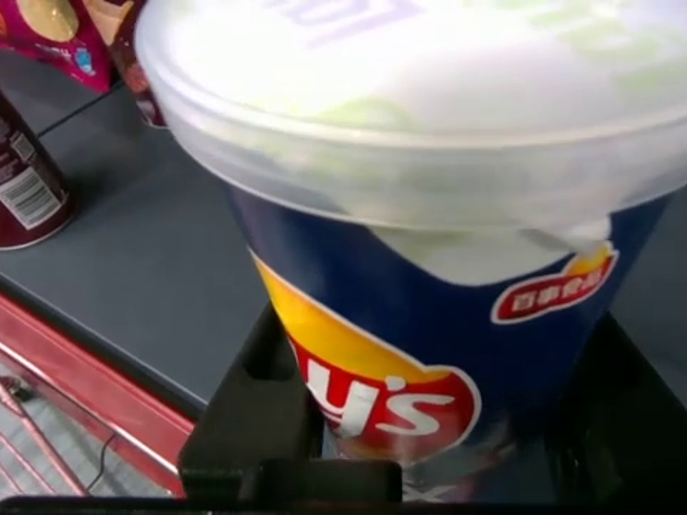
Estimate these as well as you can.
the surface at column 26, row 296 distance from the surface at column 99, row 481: 99.7 centimetres.
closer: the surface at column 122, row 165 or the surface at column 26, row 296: The surface at column 26, row 296.
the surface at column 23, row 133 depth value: 28.8 centimetres.
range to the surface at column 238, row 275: 29.3 centimetres.
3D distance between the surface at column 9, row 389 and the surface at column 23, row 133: 115.9 centimetres.
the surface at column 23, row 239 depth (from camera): 31.2 centimetres.
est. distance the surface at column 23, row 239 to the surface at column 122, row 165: 8.6 centimetres.
